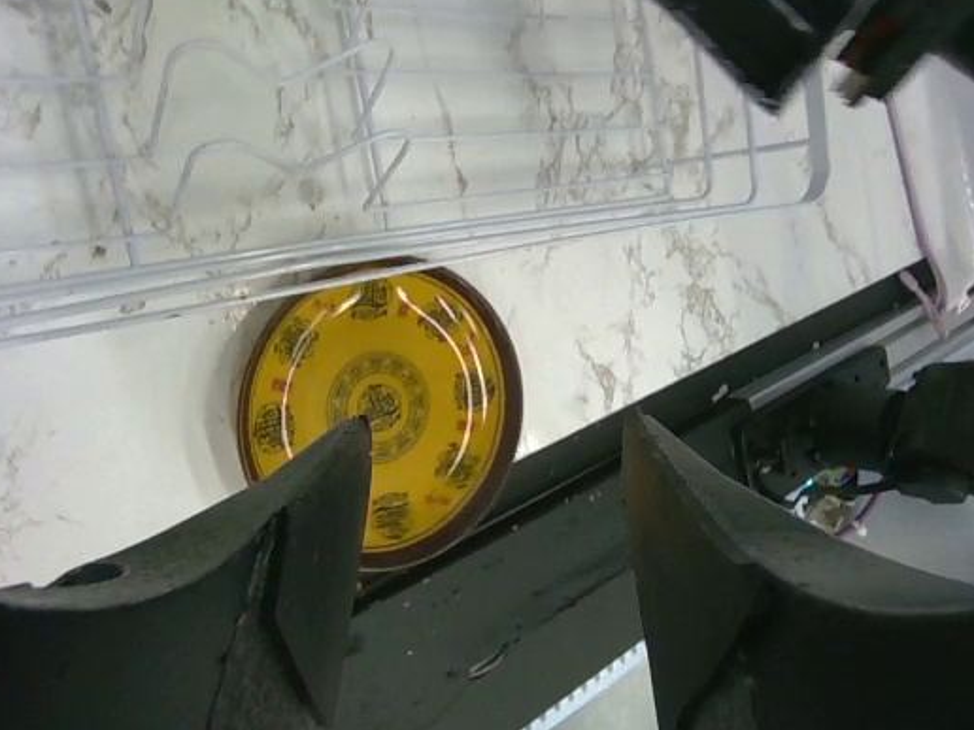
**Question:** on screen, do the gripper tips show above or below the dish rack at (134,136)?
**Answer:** below

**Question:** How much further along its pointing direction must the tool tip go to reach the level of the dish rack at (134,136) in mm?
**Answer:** 178 millimetres

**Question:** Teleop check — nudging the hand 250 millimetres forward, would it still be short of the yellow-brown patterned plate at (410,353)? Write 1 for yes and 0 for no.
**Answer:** 0

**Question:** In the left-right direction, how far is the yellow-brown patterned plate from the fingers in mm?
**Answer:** left by 45 millimetres

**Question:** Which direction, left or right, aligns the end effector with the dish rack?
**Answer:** left

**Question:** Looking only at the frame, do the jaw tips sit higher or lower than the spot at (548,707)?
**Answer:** higher

